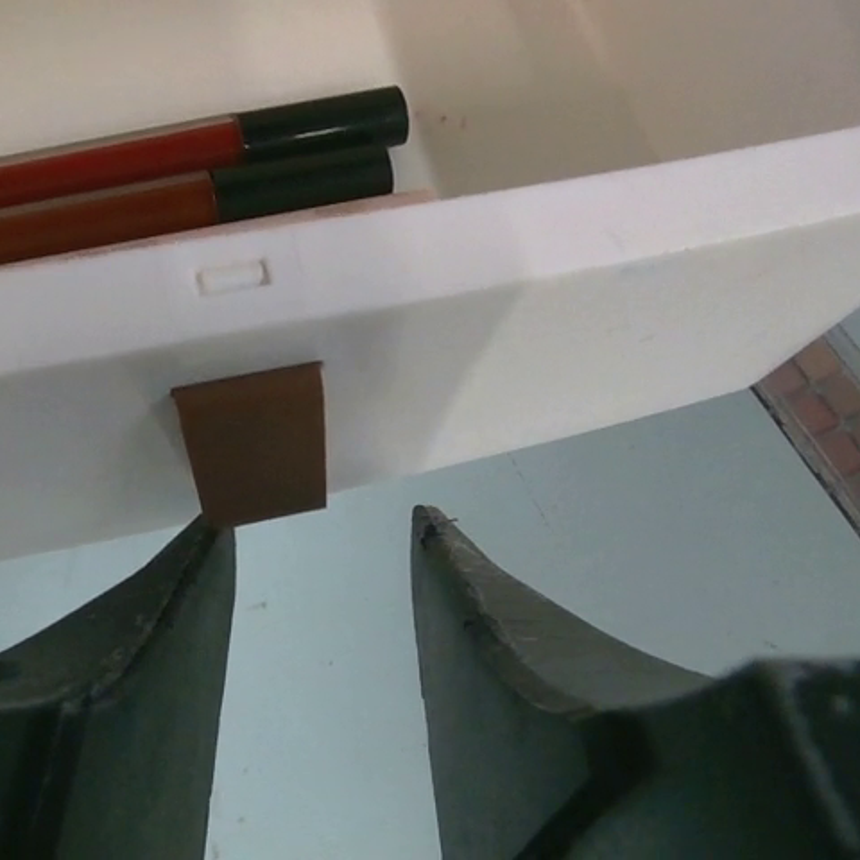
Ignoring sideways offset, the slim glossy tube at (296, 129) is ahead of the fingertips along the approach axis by 7.9 cm.
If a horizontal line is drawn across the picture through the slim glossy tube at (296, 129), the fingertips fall below it.
